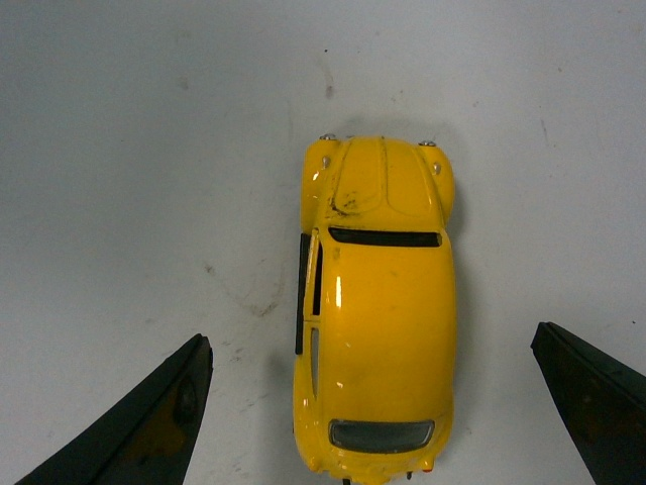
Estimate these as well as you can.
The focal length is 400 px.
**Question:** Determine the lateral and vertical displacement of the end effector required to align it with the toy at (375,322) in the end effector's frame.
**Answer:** 0.005 m right, then 0.007 m up

